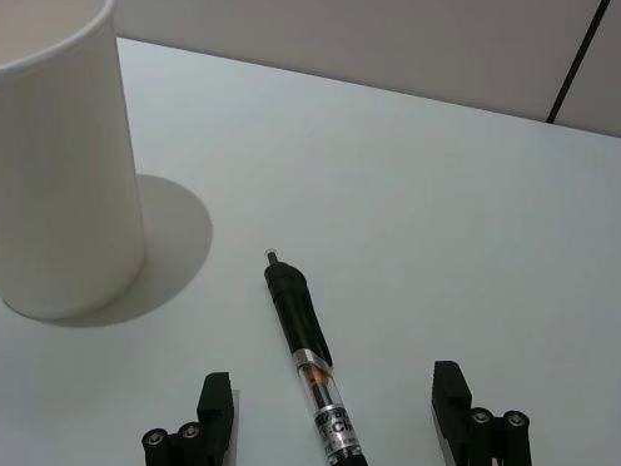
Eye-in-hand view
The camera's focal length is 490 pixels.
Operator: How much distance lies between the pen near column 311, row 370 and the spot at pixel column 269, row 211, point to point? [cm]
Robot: Approximately 9.5 cm.
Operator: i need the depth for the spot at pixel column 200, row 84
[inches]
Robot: Approximately 13.1 in.
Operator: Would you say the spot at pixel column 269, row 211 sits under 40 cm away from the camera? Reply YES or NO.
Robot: YES.
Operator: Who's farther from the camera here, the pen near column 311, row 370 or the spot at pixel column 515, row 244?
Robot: The spot at pixel column 515, row 244.
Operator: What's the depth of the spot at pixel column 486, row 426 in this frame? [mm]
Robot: Approximately 142 mm.
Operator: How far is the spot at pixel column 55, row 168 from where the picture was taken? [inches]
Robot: Approximately 6.0 in.
